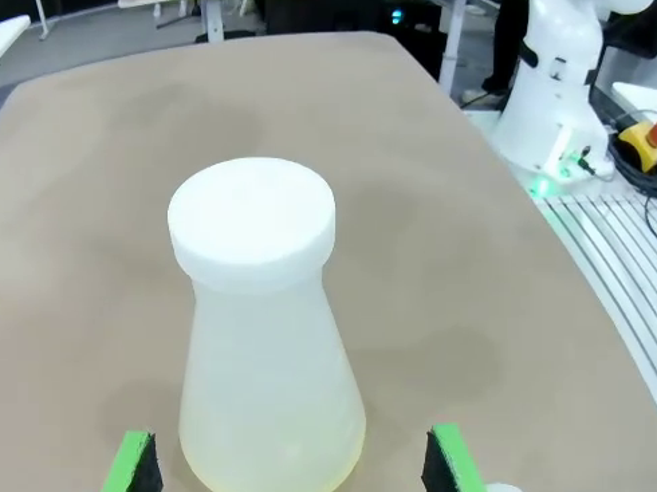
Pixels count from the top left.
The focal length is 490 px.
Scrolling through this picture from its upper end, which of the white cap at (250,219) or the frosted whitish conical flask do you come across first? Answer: the white cap
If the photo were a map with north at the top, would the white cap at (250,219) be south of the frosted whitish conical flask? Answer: no
